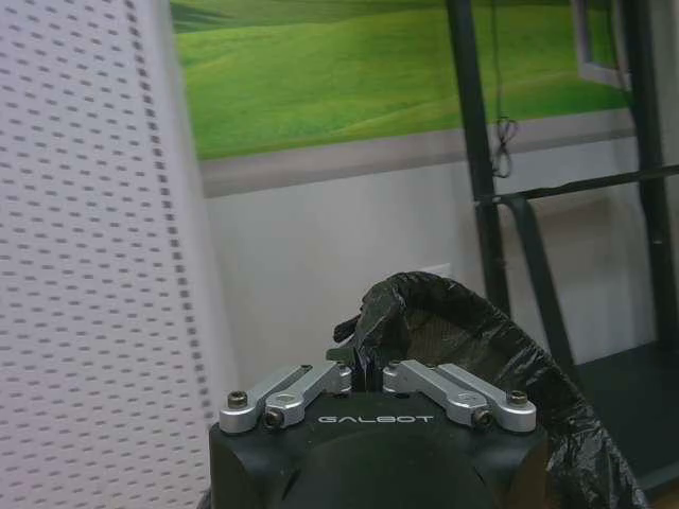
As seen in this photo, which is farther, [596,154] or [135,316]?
[596,154]

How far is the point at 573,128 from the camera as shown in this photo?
3.813 ft

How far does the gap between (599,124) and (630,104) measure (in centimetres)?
8.9

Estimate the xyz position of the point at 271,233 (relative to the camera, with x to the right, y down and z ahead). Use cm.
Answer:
(-16.5, -6.4, 98.4)

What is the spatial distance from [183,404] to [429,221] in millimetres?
782

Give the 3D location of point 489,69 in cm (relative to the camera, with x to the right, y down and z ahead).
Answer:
(39.0, -50.5, 109.3)

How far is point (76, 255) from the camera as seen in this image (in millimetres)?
420

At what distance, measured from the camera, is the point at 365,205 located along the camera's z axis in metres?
1.033

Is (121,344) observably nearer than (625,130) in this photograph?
Yes

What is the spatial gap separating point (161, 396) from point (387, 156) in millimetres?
783

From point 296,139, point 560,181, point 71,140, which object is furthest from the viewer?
point 560,181

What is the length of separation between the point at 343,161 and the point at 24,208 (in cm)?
71.0

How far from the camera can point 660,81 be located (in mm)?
1133

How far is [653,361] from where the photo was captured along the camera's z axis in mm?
1115

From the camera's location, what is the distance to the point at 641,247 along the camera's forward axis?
1236 millimetres

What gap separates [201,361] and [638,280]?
1.301m

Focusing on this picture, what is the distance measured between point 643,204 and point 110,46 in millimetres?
1258

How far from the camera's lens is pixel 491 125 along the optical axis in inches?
43.38

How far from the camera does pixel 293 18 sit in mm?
972

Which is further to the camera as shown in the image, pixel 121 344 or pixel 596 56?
pixel 596 56

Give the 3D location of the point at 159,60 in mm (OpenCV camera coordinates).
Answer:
(-193, -213, 441)

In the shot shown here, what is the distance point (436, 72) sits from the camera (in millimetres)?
1060

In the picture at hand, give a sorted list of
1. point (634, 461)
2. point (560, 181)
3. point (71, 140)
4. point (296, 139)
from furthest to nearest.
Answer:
1. point (560, 181)
2. point (296, 139)
3. point (634, 461)
4. point (71, 140)
